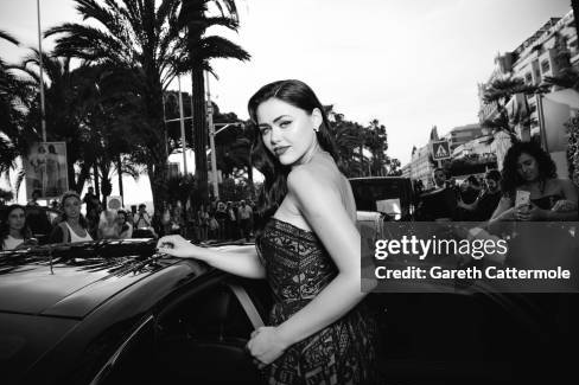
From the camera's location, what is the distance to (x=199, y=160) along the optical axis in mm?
14527

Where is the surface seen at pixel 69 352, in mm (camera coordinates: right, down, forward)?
(-582, 423, 1214)

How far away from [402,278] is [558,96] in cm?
1059

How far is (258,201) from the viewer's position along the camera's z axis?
5.46 feet

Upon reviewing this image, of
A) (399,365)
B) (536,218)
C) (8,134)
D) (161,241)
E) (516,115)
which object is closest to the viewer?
(161,241)

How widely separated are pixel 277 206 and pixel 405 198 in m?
10.5

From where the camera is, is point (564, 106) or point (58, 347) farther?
point (564, 106)

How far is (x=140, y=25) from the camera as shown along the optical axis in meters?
12.2

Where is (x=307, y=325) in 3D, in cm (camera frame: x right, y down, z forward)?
(5, 35, 121)

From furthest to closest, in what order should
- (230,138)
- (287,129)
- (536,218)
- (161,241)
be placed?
(230,138), (536,218), (161,241), (287,129)

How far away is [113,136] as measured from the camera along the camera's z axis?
15.7 meters

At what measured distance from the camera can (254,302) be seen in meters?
1.88

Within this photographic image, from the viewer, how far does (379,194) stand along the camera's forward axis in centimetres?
1150

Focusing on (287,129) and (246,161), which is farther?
(246,161)

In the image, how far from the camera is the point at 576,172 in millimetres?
17429

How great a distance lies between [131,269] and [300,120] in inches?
32.7

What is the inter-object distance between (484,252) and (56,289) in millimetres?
2808

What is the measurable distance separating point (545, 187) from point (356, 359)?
3.58m

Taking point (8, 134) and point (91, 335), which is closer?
point (91, 335)

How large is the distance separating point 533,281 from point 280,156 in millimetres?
1796

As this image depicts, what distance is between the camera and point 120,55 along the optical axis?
1247cm

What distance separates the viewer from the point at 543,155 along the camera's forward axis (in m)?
4.24

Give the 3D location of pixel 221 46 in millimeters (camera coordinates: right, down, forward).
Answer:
(-1927, -4126, 12598)
